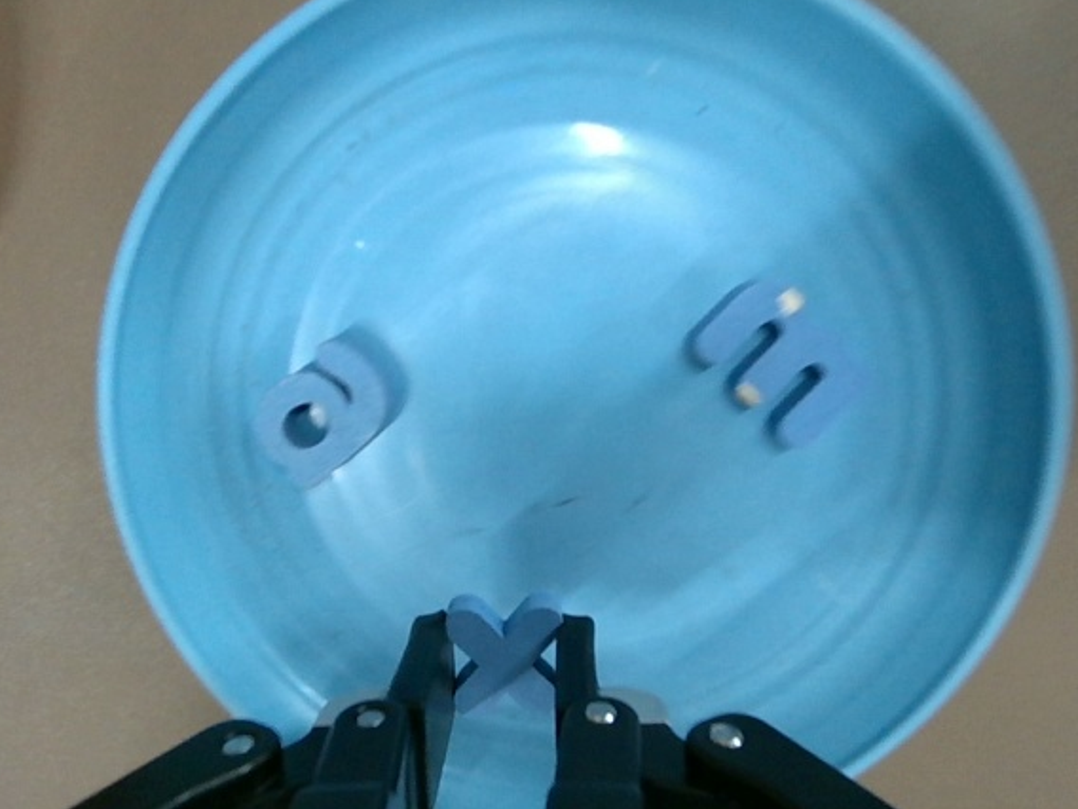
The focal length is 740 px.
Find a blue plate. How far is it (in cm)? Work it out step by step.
Position in the image: (224, 215)
Edges: (107, 309), (1069, 373)
Size in the image = √((1069 - 107)² + (373 - 309)²) = 964 px
Actual size ≈ 19.4 cm
Distance from the camera = focal length × actual size / size in the image = 740 × 19.4 / 964 = 14.9 cm
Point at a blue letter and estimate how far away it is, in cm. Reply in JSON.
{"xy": [501, 640], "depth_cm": 15.4}
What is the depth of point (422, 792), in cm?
12.5
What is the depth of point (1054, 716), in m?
0.193
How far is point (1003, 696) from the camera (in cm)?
19.2
